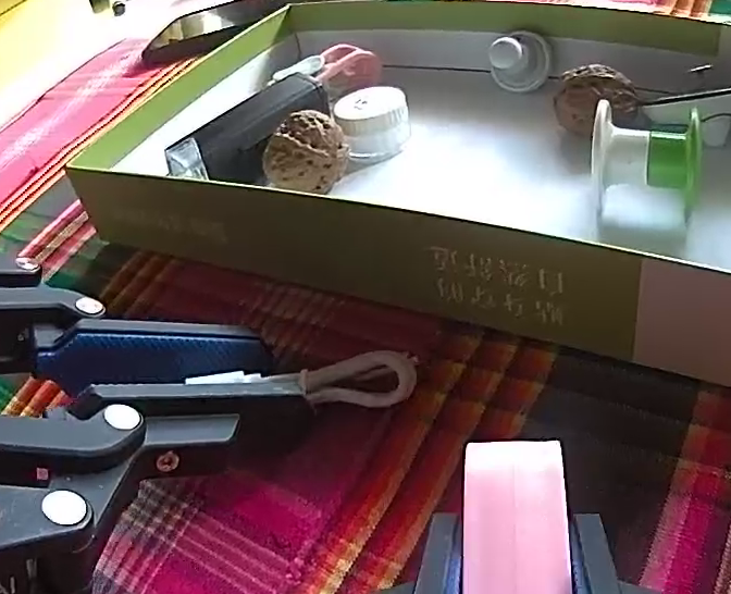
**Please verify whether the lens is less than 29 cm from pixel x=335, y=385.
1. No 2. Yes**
2

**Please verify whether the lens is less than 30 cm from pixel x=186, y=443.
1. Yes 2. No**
1

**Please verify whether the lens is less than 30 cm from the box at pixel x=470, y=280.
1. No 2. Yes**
2

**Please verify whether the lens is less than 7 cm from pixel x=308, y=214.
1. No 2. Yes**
1

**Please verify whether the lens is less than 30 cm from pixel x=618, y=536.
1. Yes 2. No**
1

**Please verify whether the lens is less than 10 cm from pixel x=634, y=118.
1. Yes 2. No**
2

